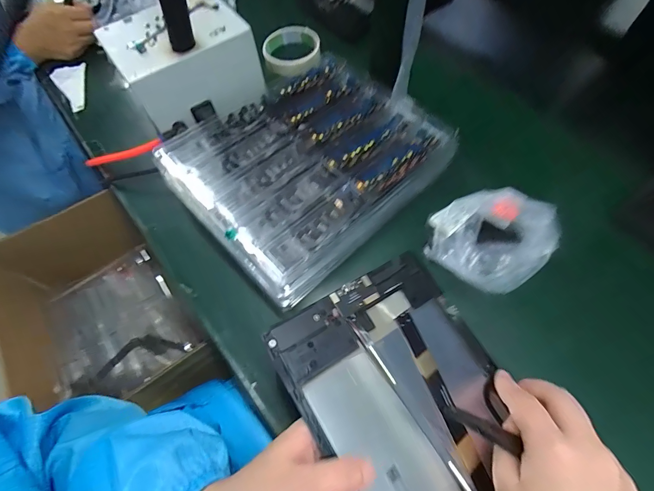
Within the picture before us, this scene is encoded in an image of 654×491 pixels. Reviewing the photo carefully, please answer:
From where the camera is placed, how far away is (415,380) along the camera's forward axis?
0.249 metres

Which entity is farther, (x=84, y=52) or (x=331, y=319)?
(x=84, y=52)

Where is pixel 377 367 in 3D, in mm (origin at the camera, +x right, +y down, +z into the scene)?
(37, 88, 245)

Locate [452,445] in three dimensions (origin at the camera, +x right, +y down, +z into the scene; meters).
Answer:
(0.088, 0.140, 0.237)

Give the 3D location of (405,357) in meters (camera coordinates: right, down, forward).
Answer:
(0.059, 0.085, 0.256)

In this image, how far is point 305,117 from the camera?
1.352 feet

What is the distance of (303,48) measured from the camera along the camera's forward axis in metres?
0.554

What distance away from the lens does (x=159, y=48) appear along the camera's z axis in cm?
40.1

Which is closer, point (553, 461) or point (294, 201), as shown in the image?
point (553, 461)

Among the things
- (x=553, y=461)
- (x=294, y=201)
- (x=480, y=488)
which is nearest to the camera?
(x=553, y=461)

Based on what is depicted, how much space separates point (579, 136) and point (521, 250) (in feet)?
1.343

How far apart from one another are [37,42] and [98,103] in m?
0.166

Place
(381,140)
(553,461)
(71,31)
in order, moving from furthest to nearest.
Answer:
1. (71,31)
2. (381,140)
3. (553,461)

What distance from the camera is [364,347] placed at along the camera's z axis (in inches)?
9.76

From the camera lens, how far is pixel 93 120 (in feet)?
1.702

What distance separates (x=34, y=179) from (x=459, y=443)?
0.854m

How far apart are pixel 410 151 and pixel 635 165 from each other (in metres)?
0.476

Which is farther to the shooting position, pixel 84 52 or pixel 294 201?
pixel 84 52

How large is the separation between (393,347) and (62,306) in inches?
30.78

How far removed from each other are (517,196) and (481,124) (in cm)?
24.4

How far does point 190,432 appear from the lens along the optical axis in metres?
0.254

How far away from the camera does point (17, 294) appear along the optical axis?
707mm

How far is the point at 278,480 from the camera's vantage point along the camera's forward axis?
203 mm
